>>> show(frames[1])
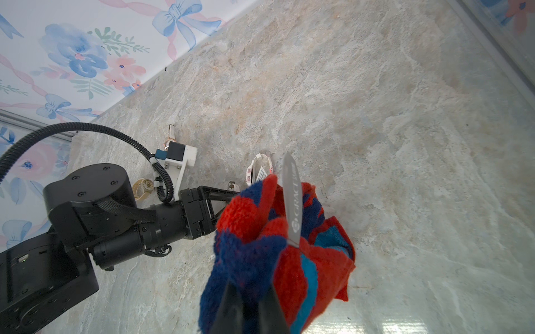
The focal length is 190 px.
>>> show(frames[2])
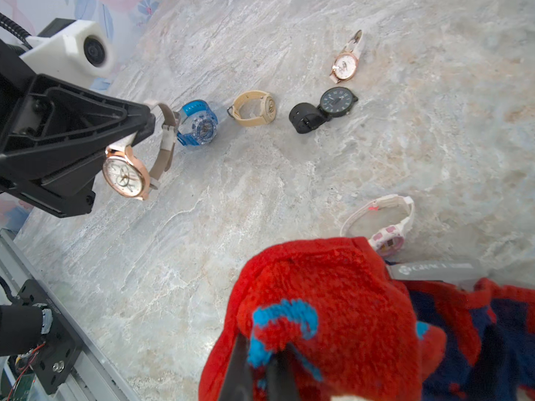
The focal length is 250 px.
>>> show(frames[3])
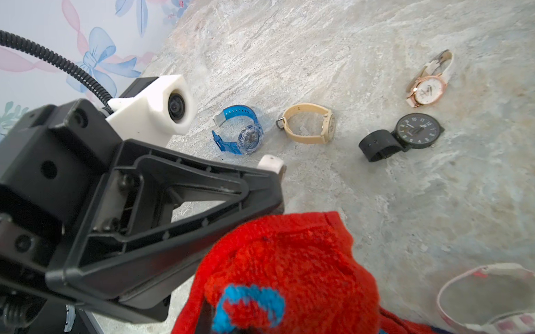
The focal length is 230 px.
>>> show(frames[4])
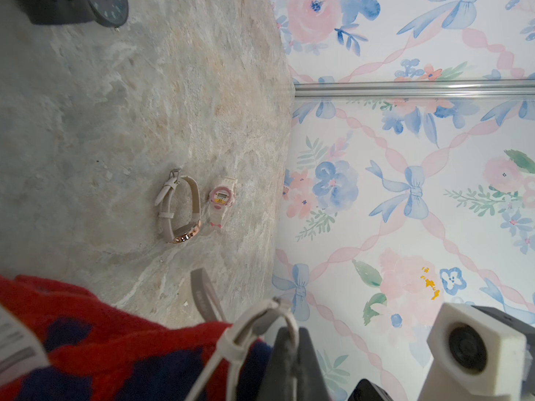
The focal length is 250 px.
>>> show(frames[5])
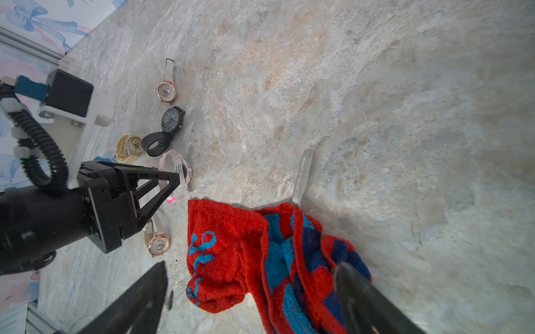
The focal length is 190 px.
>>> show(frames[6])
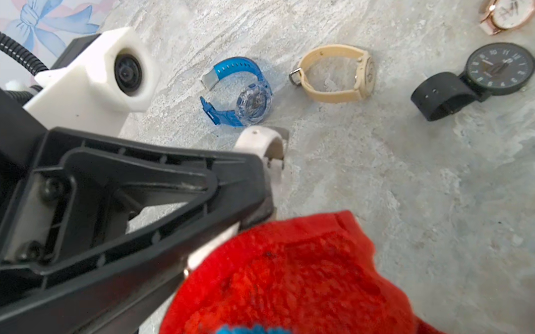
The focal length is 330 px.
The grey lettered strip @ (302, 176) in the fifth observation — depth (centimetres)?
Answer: 20.2
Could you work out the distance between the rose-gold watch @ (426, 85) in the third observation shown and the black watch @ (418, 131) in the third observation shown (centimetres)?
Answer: 5.0
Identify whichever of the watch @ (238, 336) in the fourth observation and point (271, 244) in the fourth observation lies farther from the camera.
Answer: point (271, 244) in the fourth observation
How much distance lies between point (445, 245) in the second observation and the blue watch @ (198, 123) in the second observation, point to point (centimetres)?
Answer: 32.5
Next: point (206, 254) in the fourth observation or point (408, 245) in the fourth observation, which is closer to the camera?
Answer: point (206, 254) in the fourth observation
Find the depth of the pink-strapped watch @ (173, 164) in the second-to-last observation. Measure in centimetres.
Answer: 29.9
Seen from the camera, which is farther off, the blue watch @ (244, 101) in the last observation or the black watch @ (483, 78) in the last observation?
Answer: blue watch
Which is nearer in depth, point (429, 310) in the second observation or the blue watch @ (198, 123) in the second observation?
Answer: point (429, 310) in the second observation
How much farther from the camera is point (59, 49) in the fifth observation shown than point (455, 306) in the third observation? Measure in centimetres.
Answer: 39.7
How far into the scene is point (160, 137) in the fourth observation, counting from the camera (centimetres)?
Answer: 24.9
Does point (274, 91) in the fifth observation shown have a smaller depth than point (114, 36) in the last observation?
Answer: No
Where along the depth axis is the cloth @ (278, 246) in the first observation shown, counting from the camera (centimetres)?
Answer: 7.6
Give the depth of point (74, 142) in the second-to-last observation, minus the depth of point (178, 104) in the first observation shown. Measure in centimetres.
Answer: -33.5
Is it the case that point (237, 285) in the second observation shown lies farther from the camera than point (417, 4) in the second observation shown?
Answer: No
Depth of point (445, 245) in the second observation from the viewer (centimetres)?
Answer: 22.1
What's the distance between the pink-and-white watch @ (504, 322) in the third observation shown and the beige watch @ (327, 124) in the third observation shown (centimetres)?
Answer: 20.7
